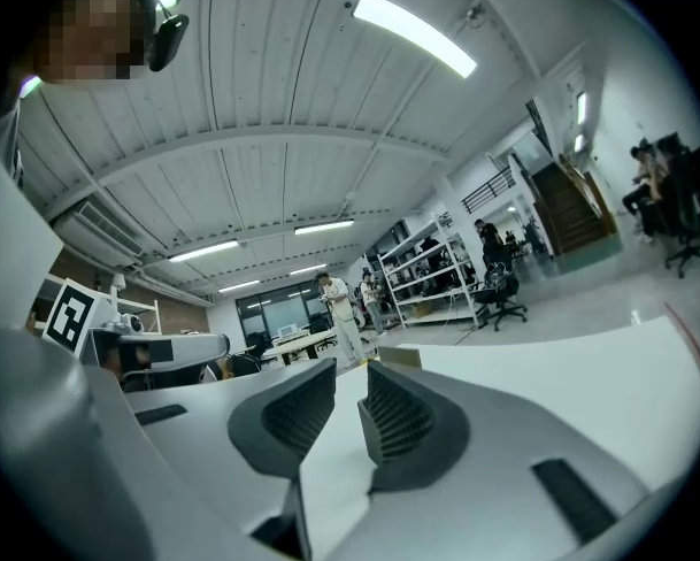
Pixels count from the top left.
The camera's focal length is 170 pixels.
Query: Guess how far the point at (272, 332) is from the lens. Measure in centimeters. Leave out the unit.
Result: 490.3
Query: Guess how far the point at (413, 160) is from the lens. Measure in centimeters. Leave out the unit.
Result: 250.9
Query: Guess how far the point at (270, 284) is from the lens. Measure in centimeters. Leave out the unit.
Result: 522.4
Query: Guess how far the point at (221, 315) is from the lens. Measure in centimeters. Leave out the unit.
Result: 493.9
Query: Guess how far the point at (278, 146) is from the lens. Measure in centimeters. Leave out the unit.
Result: 161.9
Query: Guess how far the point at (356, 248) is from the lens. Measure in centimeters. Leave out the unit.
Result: 527.1
